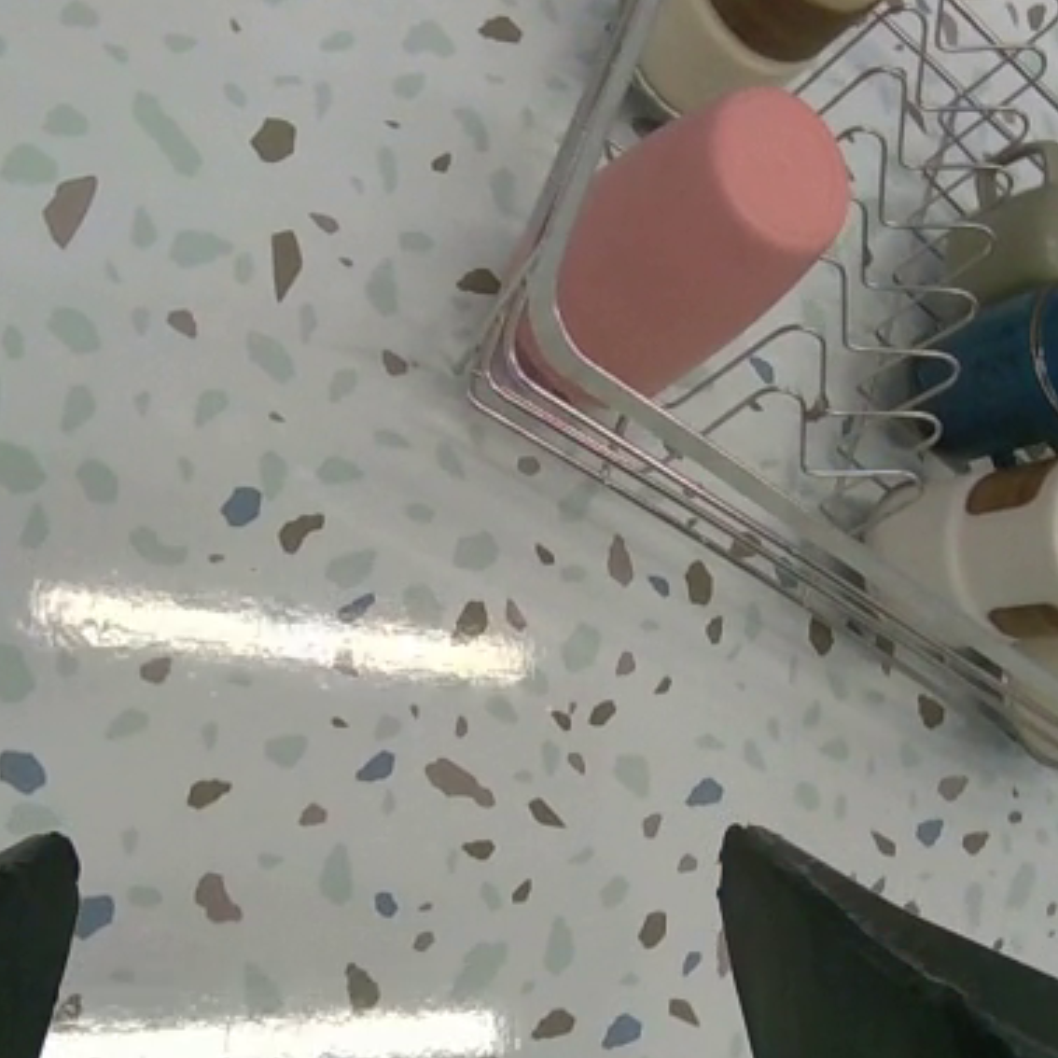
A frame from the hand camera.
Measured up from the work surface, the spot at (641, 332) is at 80 millimetres.
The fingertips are 231 millimetres off the work surface.
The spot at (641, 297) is 90 millimetres above the work surface.
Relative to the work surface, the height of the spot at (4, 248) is 0 millimetres.
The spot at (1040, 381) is 91 millimetres above the work surface.
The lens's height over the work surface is 369 millimetres.
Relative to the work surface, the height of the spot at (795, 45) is 84 millimetres.
